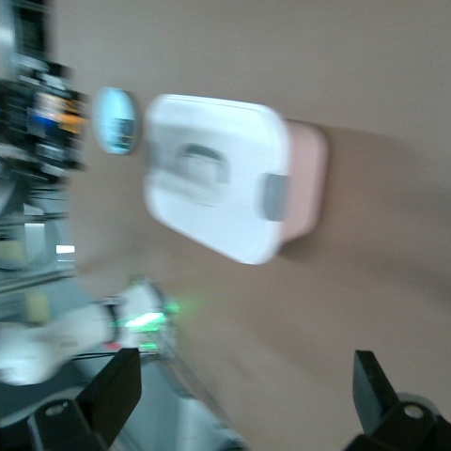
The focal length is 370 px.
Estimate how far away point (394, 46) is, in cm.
51.7
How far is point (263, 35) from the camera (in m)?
0.674
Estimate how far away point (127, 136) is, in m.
1.045
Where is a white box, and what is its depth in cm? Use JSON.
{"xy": [217, 176], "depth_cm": 58.4}
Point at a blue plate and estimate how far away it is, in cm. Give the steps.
Location: (115, 120)
Edges: (115, 87), (115, 153)
Apparent size = 153 - 87 = 66 px
Real size: about 19.0 cm
Distance = focal length * real size / apparent size = 370 * 19.0 / 66 = 106.5 cm
